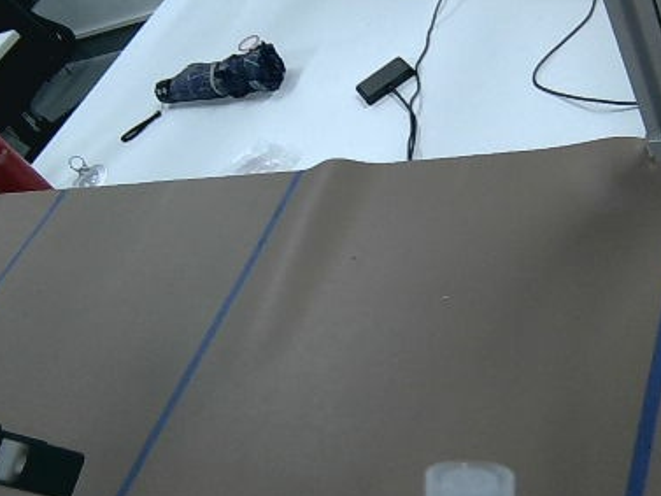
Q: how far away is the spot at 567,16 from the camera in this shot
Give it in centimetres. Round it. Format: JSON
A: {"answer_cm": 102}
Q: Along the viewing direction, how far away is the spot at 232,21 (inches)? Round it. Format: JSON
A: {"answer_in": 64}
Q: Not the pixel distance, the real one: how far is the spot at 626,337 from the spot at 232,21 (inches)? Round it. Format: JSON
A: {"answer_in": 50}
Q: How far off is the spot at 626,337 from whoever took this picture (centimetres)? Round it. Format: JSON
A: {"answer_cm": 52}
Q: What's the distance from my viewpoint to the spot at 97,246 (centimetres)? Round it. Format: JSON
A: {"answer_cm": 101}
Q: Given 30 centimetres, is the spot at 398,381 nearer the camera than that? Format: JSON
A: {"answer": false}
